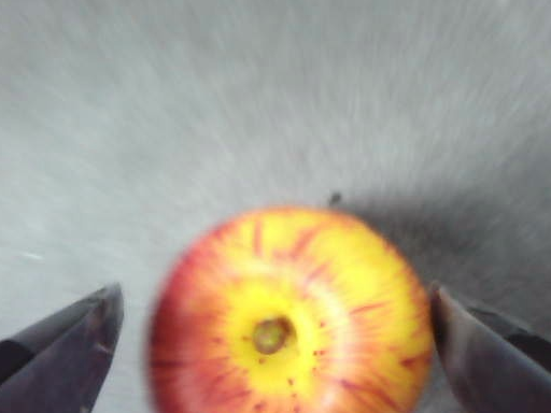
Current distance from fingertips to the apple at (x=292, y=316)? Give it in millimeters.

The fingertips are 31 mm from the apple at (x=292, y=316).

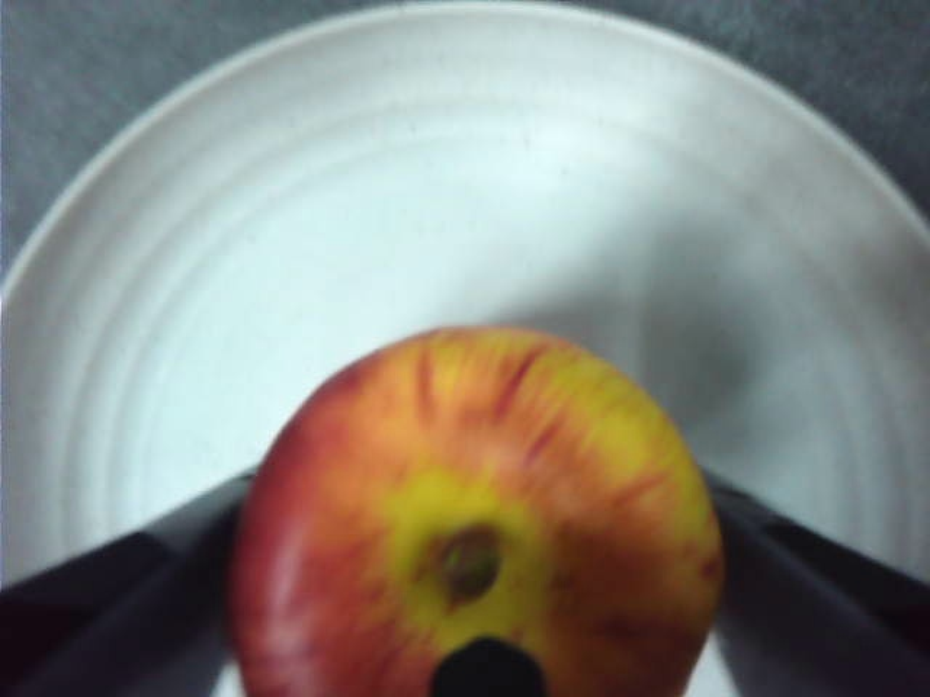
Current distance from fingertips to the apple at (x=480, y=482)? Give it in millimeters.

The fingertips are 52 mm from the apple at (x=480, y=482).

